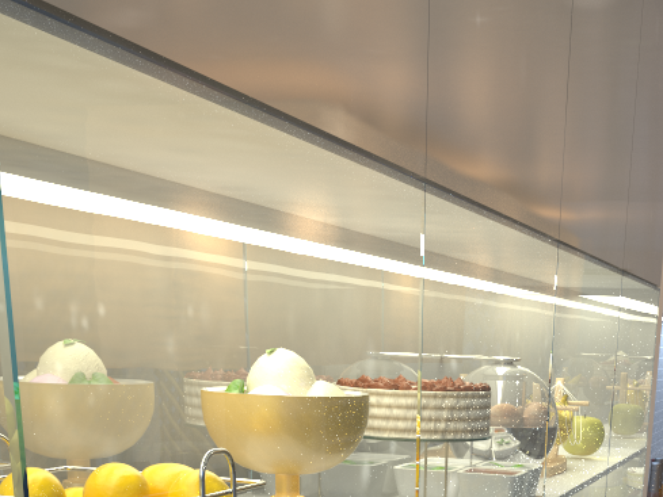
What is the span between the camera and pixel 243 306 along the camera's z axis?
0.45 meters

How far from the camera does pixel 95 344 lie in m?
0.36

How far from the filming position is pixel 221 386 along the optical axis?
1.41 ft

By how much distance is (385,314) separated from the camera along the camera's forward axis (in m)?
0.59

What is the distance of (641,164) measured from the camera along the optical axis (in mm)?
1372

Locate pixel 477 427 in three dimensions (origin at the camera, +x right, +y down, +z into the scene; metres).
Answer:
(0.09, 0.11, 0.75)

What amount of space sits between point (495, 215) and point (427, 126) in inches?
5.8

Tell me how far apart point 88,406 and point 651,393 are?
1456mm

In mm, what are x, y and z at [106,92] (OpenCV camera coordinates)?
(-63, -39, 377)

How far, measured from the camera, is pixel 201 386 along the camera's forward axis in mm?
416

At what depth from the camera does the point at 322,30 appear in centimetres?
53

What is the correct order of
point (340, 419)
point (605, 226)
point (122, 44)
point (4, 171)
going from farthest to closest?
point (605, 226), point (340, 419), point (122, 44), point (4, 171)

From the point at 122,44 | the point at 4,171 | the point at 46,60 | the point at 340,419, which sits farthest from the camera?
the point at 340,419

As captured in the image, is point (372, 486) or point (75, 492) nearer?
point (75, 492)

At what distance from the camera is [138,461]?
375mm

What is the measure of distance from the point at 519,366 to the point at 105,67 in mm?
536

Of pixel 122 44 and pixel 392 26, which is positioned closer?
pixel 122 44

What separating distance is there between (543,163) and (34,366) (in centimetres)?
63

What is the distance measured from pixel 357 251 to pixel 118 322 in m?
0.20

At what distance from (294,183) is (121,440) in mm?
162

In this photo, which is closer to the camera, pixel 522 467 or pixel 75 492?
pixel 75 492

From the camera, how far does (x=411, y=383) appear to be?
63cm

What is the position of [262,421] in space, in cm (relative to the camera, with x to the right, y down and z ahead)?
(-3, 6, 46)
